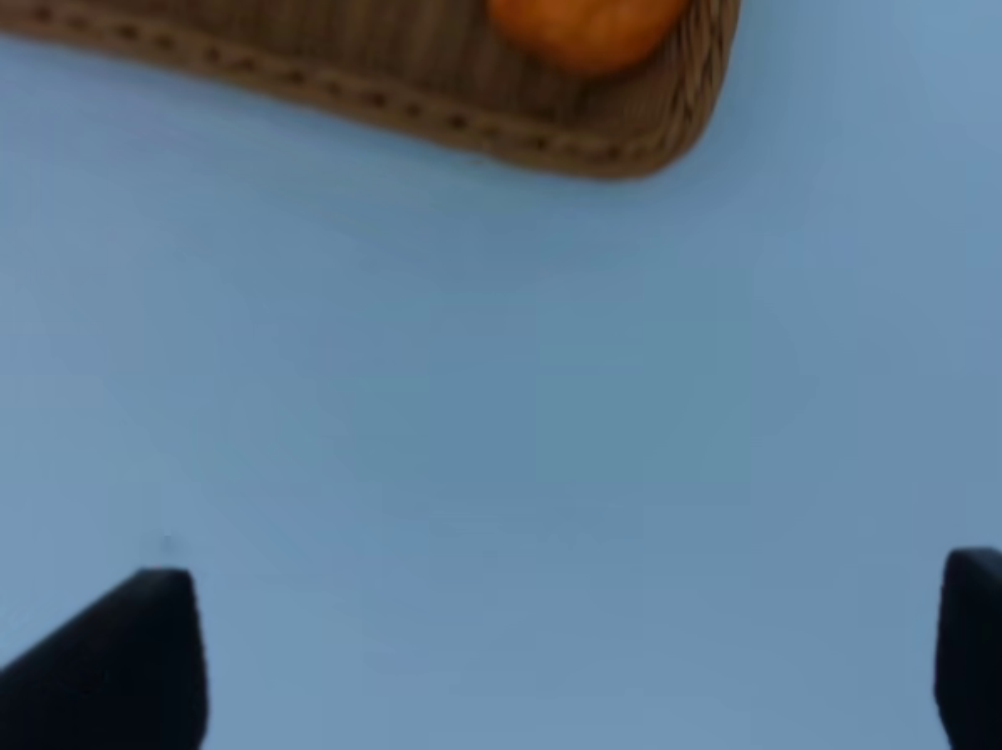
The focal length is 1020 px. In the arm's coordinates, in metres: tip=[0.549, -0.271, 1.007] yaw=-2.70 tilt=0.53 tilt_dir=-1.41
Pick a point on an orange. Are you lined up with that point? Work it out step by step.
Orange: at (593, 9)
Spot straight below the gripper: (406, 506)
Error right in the image: about 0.052 m
Error up in the image: about 0.161 m
Image right, in the arm's axes = (cos(yaw), sin(yaw)) = (cos(-2.70), sin(-2.70)) = (-0.904, -0.427)
Image up, in the arm's axes = (-sin(yaw), cos(yaw)) = (0.427, -0.904)
Move = error right * image right + error up * image up = 0.052 * (-0.904, -0.427) + 0.161 * (0.427, -0.904) = (0.022, -0.168) m
Target = tip + move = (0.549, -0.271) + (0.022, -0.168) = (0.571, -0.439) m
Length of the move = sqrt(0.022^2 + (-0.168)^2) = 0.169 m
Lined up (within 0.02 m)? 0.169 >= 0.02, so no
